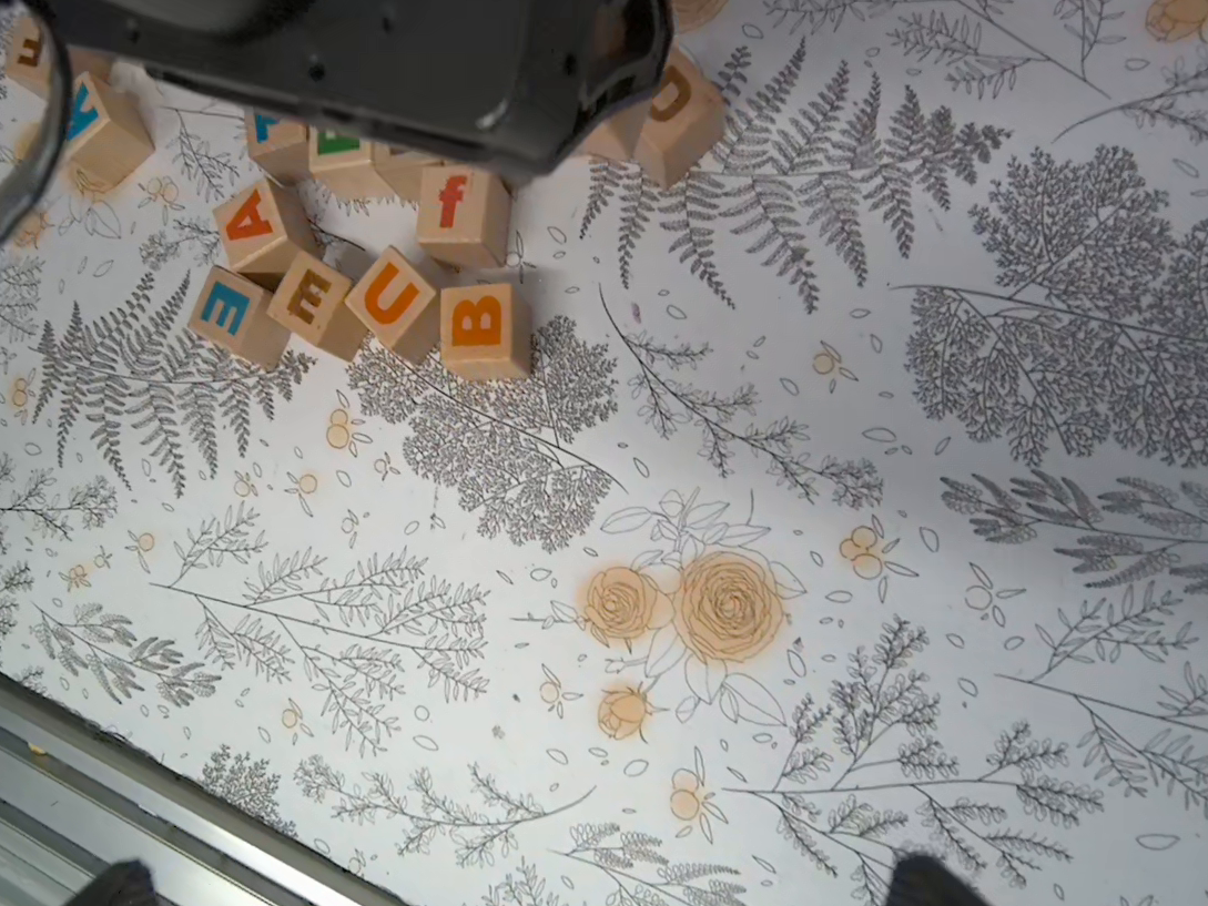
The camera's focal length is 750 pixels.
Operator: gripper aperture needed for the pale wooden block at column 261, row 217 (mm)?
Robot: 37 millimeters
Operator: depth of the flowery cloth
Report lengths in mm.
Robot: 263 millimeters
